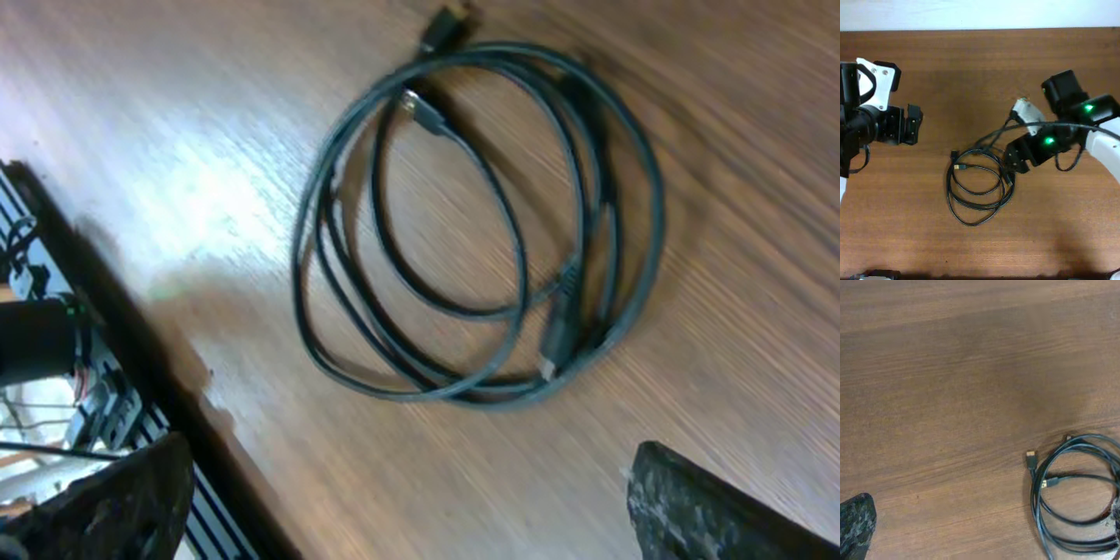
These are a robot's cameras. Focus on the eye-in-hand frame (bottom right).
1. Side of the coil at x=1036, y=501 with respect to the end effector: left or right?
Right, that's it.
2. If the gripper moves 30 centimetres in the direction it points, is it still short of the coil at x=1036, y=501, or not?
nope
